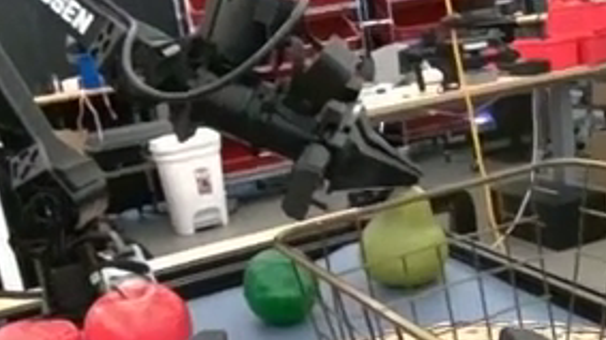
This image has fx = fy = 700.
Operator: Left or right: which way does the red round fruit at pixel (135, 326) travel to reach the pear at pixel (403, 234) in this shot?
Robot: Right.
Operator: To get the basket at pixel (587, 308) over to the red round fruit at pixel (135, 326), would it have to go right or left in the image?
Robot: Left.
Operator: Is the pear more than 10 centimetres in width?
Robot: Nope.
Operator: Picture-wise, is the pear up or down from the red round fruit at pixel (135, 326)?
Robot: Up.
